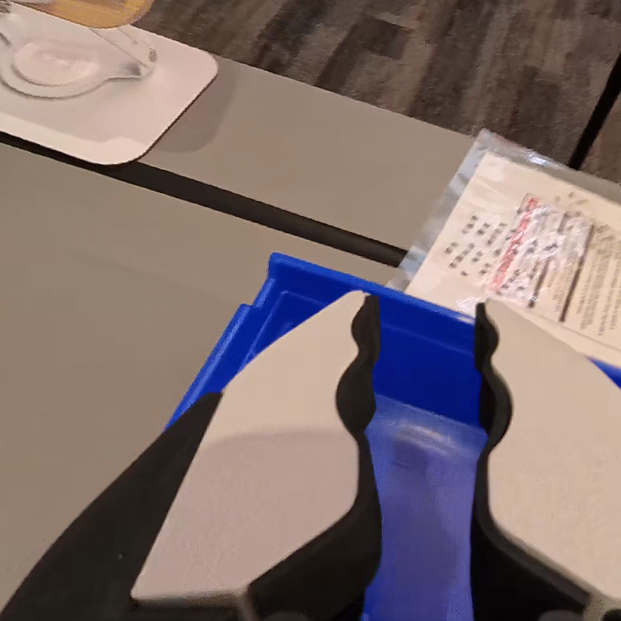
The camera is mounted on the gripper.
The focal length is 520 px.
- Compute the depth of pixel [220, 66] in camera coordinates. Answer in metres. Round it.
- Roughly 0.54 metres
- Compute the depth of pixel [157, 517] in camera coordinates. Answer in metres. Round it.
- Roughly 0.07 metres
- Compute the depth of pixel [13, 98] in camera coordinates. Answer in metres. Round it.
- Roughly 0.51 metres
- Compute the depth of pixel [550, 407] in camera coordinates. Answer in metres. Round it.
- Roughly 0.08 metres
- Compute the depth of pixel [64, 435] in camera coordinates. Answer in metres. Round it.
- Roughly 0.34 metres
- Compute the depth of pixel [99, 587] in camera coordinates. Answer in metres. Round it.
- Roughly 0.07 metres
